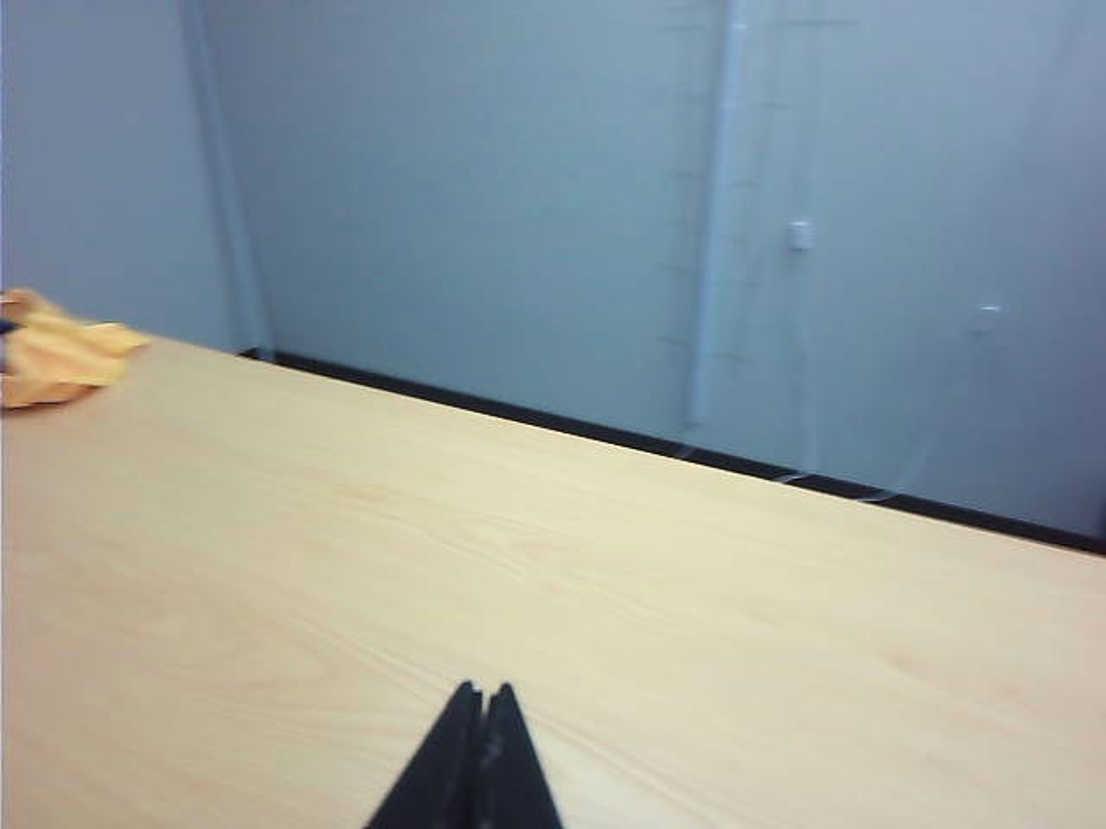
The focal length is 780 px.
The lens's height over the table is 40.5 cm.
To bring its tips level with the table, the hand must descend 32.8 cm.
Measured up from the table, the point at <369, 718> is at 0.0 cm.
